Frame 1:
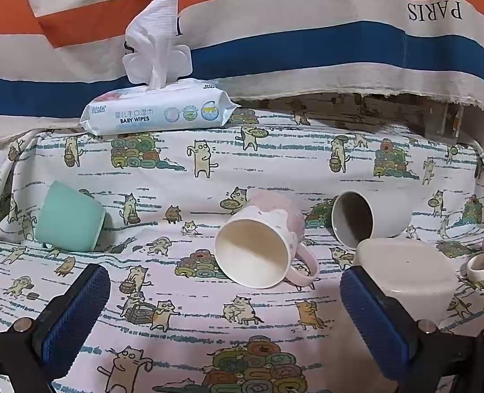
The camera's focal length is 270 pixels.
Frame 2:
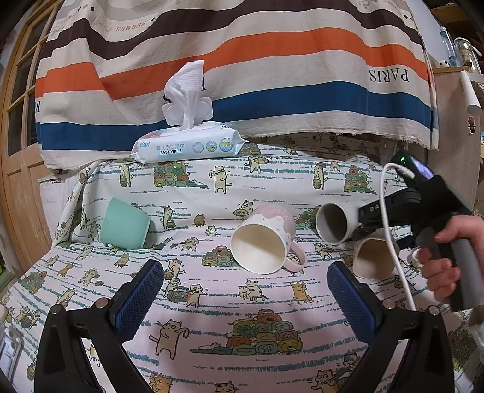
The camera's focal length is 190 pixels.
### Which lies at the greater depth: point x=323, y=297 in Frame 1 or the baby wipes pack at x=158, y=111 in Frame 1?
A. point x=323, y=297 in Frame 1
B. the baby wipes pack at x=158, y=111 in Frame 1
B

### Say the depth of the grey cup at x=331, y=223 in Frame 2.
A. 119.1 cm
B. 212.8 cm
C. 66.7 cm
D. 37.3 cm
D

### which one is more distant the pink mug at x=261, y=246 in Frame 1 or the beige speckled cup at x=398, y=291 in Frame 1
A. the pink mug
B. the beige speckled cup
A

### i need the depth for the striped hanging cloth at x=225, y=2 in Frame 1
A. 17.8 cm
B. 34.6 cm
B

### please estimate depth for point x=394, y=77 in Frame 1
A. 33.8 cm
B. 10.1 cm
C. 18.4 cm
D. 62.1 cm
A

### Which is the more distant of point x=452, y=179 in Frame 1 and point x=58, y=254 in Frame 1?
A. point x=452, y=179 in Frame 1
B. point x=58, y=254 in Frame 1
A

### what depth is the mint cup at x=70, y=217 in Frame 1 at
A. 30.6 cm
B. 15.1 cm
A

